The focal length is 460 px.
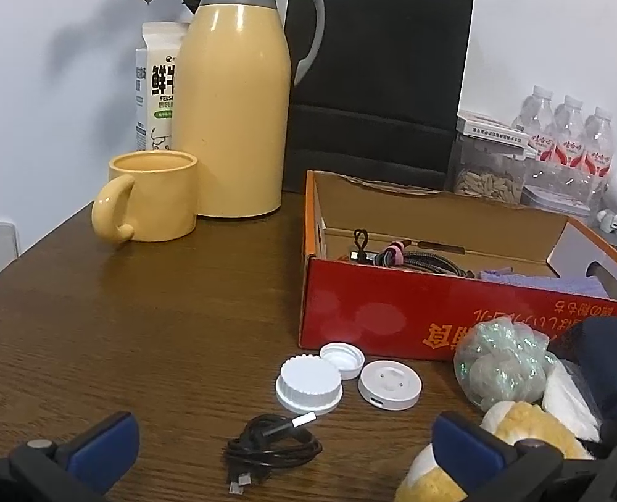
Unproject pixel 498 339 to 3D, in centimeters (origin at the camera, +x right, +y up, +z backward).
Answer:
(11.7, -5.2, -26.1)

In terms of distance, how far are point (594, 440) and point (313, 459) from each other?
17.5 cm

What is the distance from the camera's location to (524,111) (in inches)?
26.65

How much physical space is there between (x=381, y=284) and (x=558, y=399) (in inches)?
5.40

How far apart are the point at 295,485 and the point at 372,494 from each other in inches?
1.57

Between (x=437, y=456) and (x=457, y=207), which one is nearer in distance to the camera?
(x=437, y=456)

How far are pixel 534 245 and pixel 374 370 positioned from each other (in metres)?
0.34

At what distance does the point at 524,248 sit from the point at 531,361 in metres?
0.30

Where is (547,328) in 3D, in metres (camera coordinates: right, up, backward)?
(0.177, -0.053, -0.305)

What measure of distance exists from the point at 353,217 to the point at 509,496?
0.45m

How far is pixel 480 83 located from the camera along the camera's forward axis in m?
0.69

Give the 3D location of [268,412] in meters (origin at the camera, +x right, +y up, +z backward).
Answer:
(-0.023, -0.094, -0.257)

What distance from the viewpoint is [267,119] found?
1.664ft

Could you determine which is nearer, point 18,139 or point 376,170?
point 376,170

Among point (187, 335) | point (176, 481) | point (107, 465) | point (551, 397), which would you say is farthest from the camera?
point (187, 335)

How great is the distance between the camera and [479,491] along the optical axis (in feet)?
0.24

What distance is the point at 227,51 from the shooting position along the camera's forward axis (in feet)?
1.51

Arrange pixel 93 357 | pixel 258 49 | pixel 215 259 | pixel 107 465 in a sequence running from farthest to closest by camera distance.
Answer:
1. pixel 258 49
2. pixel 215 259
3. pixel 93 357
4. pixel 107 465

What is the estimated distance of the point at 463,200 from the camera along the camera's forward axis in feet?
1.64

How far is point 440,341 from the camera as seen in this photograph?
311 millimetres

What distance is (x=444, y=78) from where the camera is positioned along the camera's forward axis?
58.4 centimetres

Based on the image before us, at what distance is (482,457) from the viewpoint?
10.3 centimetres

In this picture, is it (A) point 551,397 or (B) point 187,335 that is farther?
(B) point 187,335
